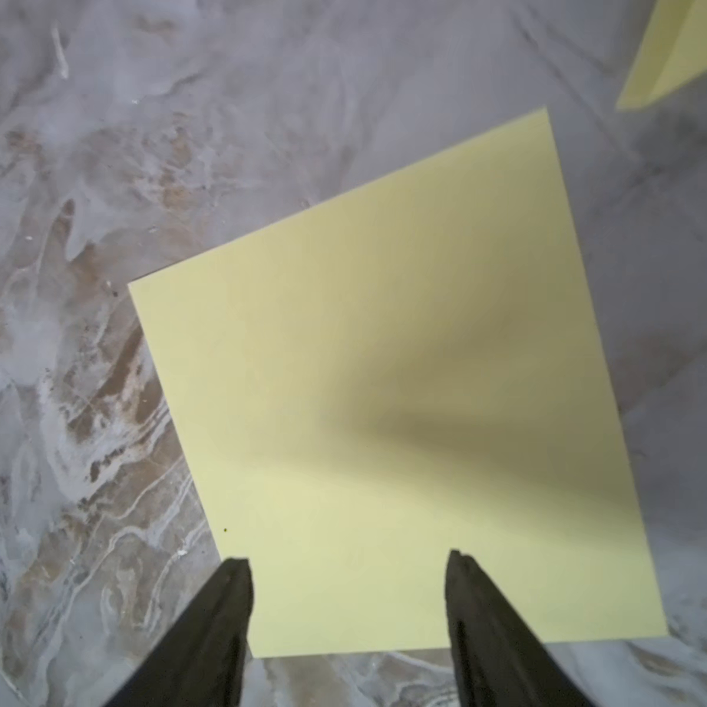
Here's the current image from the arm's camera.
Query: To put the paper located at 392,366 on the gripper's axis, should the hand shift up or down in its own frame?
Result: Up
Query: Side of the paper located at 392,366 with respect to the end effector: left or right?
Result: Right
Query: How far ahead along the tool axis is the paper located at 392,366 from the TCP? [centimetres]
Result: 4.8 centimetres
